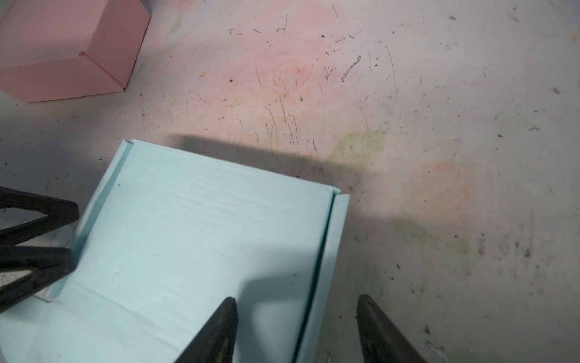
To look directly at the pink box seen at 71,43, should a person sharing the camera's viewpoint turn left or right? Left
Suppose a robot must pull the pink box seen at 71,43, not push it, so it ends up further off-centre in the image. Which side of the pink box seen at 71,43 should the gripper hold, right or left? Left
